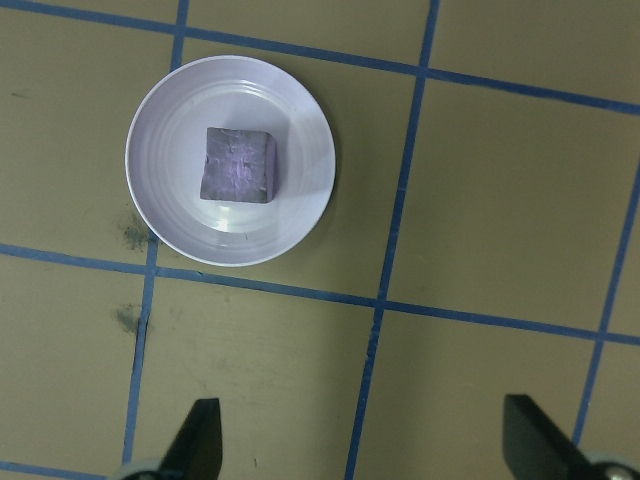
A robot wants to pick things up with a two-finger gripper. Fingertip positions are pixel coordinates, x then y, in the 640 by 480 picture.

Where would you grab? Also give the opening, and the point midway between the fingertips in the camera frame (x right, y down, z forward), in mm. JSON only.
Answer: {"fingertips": [[200, 163], [282, 170]], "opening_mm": 76, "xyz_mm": [-79, -66, 433]}

